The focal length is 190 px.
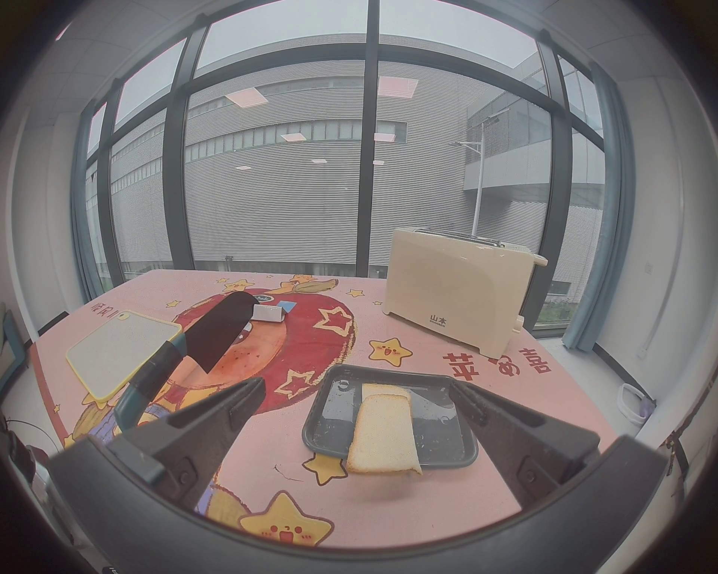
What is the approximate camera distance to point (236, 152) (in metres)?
1.055

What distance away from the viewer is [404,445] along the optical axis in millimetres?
130

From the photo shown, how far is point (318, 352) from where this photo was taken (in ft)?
0.889

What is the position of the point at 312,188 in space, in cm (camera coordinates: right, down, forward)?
(-29.8, -64.6, 116.2)

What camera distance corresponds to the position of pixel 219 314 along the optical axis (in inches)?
9.40

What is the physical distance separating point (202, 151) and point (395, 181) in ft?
4.761

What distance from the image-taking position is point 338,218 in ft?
4.041

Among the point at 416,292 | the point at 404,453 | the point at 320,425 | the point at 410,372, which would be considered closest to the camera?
the point at 404,453

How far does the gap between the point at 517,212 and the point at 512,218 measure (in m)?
0.064

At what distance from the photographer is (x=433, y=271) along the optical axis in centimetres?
28.7

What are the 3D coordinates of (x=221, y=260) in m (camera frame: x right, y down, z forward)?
(-1.102, -0.225, 1.372)

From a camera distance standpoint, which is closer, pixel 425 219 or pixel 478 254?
pixel 478 254

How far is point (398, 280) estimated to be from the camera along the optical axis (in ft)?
1.108

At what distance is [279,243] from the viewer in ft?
4.305

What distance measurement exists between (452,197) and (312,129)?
38.93 inches

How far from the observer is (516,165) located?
98.6 cm

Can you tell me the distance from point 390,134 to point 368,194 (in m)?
0.416

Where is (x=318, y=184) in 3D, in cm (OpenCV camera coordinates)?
(-25.5, -66.7, 115.0)

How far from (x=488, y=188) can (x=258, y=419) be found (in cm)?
155.3

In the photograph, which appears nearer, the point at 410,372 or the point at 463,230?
the point at 410,372

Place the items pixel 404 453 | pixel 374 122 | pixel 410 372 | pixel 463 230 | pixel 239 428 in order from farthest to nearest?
pixel 463 230 → pixel 374 122 → pixel 410 372 → pixel 404 453 → pixel 239 428

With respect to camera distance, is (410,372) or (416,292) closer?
(410,372)

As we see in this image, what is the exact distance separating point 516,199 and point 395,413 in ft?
5.302
